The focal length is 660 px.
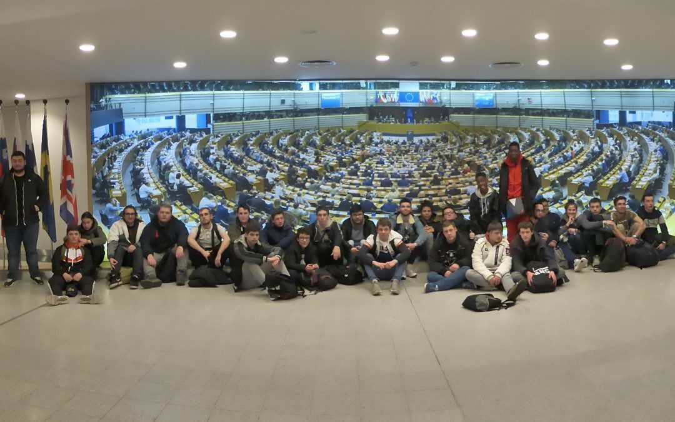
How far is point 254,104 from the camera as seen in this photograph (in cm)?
1035

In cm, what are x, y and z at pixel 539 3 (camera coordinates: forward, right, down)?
(569, 173, -178)

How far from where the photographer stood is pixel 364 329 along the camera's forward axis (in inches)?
247

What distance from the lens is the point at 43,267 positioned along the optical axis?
9.43 meters

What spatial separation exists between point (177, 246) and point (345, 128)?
3.60m

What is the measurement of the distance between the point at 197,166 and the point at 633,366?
23.5 feet

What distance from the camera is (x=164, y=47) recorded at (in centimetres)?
732

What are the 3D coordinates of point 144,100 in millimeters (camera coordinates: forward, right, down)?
(10086, -2926, -1679)

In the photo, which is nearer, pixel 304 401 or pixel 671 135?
pixel 304 401

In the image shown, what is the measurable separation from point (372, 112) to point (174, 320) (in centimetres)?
533

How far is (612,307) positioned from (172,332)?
4.36 meters

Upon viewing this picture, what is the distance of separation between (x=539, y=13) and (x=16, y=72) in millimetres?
6693

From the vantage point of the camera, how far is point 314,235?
27.7ft

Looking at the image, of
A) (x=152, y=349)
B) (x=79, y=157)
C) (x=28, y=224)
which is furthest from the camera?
(x=79, y=157)

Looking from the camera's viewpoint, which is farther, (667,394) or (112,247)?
(112,247)

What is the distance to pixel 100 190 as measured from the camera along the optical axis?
10109 mm

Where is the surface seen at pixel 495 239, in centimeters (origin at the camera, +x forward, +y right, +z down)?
(759, 180, 33)

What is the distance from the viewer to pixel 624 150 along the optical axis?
11328mm

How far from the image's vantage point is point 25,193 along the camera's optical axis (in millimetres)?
8297

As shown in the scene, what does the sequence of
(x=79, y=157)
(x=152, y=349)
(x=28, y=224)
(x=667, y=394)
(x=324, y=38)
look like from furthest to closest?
(x=79, y=157) > (x=28, y=224) > (x=324, y=38) > (x=152, y=349) > (x=667, y=394)

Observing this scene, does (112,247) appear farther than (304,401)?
Yes

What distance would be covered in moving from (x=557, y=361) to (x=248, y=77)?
6.50m

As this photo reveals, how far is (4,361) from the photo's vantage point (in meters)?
5.37
